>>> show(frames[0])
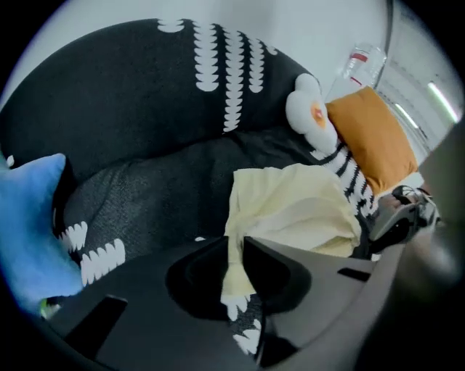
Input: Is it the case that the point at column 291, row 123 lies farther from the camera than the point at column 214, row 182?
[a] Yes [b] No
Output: [a] Yes
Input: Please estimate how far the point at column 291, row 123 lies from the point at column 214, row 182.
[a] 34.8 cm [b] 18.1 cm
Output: [a] 34.8 cm
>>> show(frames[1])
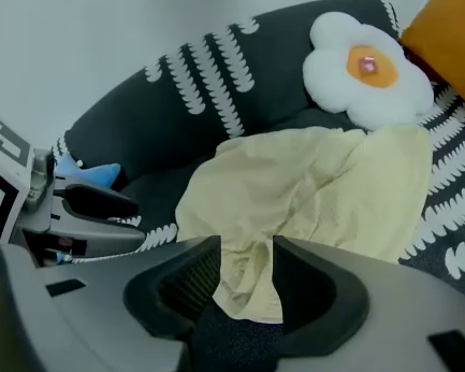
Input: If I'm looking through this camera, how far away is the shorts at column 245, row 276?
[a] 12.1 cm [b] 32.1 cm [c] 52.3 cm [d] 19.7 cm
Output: [d] 19.7 cm
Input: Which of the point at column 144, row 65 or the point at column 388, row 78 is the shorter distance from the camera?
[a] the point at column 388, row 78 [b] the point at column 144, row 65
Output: [a] the point at column 388, row 78
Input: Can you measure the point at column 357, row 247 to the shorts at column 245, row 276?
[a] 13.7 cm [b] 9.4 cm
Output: [a] 13.7 cm
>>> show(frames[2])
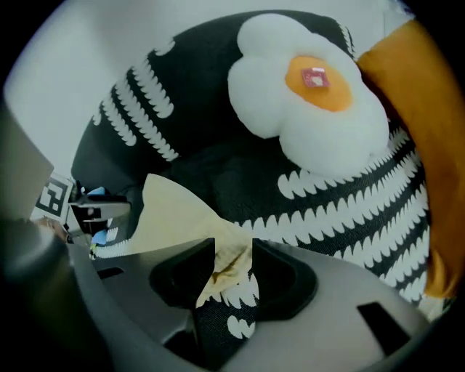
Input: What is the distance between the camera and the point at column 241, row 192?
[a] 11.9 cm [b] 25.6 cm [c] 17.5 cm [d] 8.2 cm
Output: [c] 17.5 cm
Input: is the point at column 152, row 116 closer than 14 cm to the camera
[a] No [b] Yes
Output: [a] No
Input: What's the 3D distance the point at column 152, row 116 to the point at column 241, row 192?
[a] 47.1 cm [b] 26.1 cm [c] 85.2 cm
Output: [b] 26.1 cm
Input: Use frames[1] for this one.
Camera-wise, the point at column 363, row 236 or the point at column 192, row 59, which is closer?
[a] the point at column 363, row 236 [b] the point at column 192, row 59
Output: [a] the point at column 363, row 236
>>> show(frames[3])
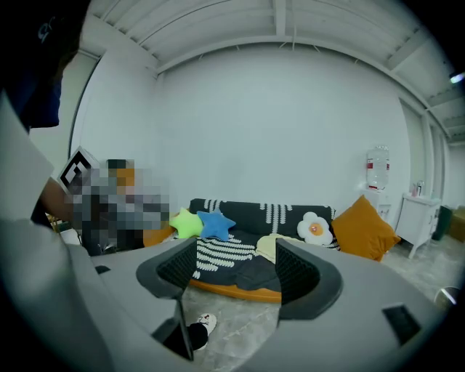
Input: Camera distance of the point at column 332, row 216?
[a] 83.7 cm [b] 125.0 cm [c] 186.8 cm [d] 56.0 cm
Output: [a] 83.7 cm
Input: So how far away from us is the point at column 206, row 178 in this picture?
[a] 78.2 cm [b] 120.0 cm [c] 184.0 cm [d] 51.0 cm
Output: [b] 120.0 cm
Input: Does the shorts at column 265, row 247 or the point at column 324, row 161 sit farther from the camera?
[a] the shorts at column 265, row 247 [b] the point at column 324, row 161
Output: [b] the point at column 324, row 161
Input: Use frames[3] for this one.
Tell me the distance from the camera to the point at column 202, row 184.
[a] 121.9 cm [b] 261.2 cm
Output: [a] 121.9 cm
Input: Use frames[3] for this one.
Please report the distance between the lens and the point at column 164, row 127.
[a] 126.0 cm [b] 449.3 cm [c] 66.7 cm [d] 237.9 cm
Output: [a] 126.0 cm
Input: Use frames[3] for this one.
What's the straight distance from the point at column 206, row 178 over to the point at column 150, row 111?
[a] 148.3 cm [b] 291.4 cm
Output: [a] 148.3 cm
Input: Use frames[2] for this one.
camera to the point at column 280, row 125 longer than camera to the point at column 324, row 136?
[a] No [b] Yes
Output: [b] Yes
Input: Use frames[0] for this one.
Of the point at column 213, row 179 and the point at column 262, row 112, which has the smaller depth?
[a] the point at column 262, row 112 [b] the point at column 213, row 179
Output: [b] the point at column 213, row 179
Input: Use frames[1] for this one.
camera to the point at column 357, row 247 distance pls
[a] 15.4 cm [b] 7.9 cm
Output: [a] 15.4 cm
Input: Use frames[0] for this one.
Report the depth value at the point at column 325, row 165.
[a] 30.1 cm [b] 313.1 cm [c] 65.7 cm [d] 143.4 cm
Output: [a] 30.1 cm
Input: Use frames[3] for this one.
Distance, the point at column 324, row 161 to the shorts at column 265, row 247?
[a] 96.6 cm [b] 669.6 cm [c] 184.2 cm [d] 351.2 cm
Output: [a] 96.6 cm
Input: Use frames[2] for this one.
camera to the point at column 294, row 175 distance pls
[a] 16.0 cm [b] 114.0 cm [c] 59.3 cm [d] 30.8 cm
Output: [a] 16.0 cm
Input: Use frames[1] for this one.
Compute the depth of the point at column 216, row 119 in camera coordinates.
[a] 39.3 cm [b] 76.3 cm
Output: [a] 39.3 cm
